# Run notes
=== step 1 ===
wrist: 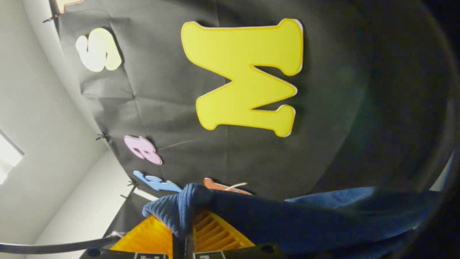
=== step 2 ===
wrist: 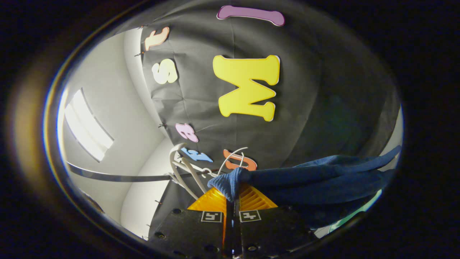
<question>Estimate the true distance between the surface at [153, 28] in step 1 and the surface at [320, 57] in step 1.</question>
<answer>about 44.6 centimetres</answer>
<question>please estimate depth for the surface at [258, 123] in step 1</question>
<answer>about 51.5 centimetres</answer>
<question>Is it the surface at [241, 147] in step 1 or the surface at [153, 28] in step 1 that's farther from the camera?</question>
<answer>the surface at [241, 147] in step 1</answer>
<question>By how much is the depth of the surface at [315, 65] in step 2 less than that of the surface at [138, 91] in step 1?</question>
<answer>30.9 centimetres</answer>
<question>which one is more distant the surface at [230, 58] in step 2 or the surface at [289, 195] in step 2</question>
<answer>the surface at [230, 58] in step 2</answer>
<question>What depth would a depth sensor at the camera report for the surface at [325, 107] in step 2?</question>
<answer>about 36.9 centimetres</answer>
